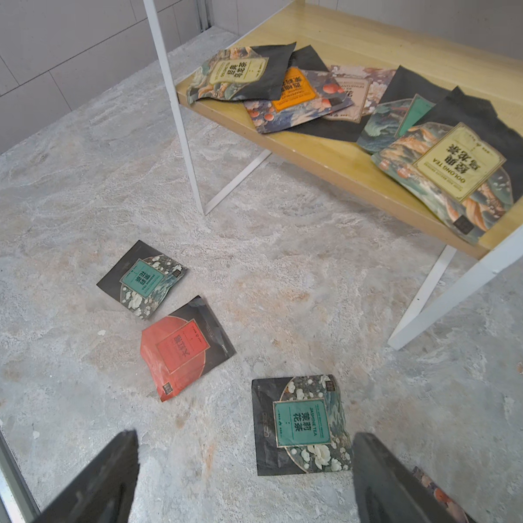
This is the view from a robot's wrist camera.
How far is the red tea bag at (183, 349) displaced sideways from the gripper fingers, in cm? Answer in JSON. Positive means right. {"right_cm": -6.8}
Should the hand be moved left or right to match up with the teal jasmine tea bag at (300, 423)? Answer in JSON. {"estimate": "right"}
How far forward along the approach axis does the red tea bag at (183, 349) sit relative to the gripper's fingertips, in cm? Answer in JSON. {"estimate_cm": 19.3}
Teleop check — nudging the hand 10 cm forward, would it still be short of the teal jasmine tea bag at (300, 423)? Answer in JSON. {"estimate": true}
